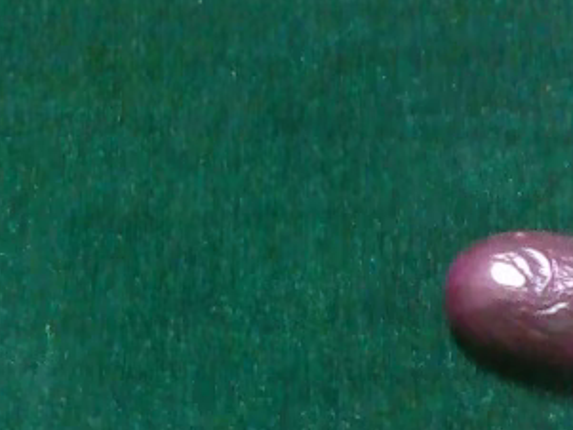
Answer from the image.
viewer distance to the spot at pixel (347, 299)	16 inches
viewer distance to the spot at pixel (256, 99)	18 inches
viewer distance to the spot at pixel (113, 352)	15 inches
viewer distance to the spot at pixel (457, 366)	16 inches
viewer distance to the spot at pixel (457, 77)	18 inches
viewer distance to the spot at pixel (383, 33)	19 inches
